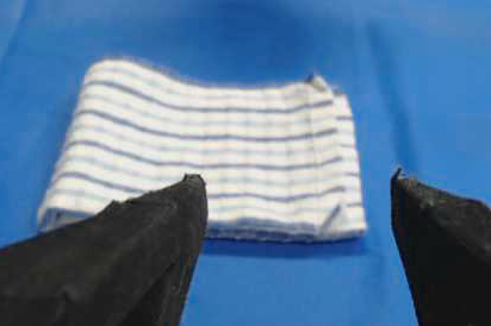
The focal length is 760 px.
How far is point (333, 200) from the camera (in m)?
0.441
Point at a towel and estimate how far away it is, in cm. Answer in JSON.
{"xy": [210, 149], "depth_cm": 48.0}
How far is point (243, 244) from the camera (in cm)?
43.1
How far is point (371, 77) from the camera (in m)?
0.560
